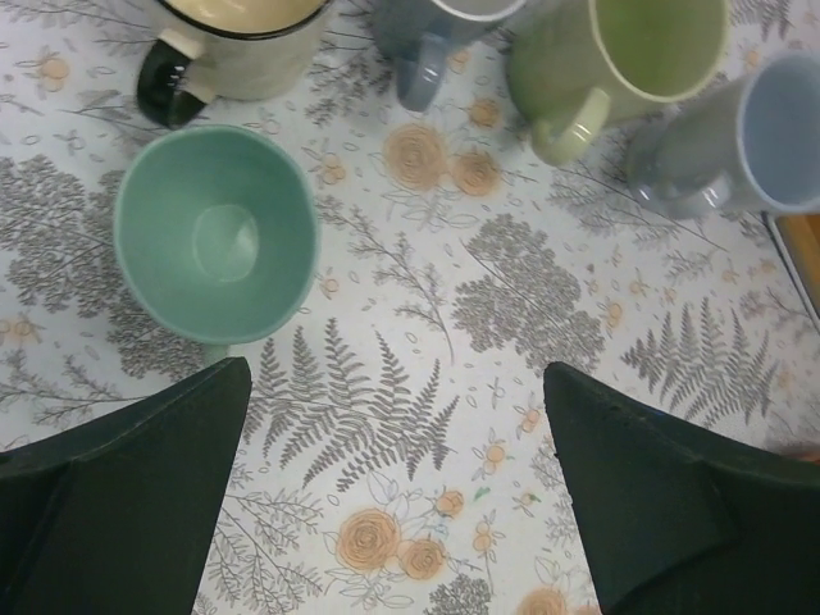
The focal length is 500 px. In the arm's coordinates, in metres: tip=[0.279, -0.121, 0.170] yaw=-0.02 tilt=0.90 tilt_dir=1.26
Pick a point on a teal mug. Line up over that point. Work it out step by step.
Teal mug: pixel (218, 227)
Where the gripper would land: (309, 335)
Offset right in the picture ≈ -0.050 m
Offset up in the picture ≈ 0.060 m
Picture right, in the arm's axes = (cos(yaw), sin(yaw)) = (cos(-0.02), sin(-0.02)) = (1.000, -0.020)
Picture up, in the arm's axes = (-sin(yaw), cos(yaw)) = (0.020, 1.000)
Move = offset right × picture right + offset up × picture up = -0.050 × (1.000, -0.020) + 0.060 × (0.020, 1.000) = (-0.049, 0.061) m
New position = tip + move = (0.279, -0.121) + (-0.049, 0.061) = (0.230, -0.060) m
Length of the move = √((-0.049)² + 0.061²) = 0.078 m
Already lined up (within 0.02 m)? 0.078 ≥ 0.02, so no
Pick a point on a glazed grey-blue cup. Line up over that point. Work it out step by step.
Glazed grey-blue cup: pixel (417, 32)
Where the gripper would land: (309, 335)
Offset right in the picture ≈ 0.038 m
Offset up in the picture ≈ 0.148 m
Picture right, in the arm's axes = (cos(yaw), sin(yaw)) = (cos(-0.02), sin(-0.02)) = (1.000, -0.020)
Picture up, in the arm's axes = (-sin(yaw), cos(yaw)) = (0.020, 1.000)
Move = offset right × picture right + offset up × picture up = 0.038 × (1.000, -0.020) + 0.148 × (0.020, 1.000) = (0.041, 0.147) m
New position = tip + move = (0.279, -0.121) + (0.041, 0.147) = (0.320, 0.026) m
Length of the move = √(0.041² + 0.147²) = 0.153 m
Already lined up (within 0.02 m)? 0.153 ≥ 0.02, so no
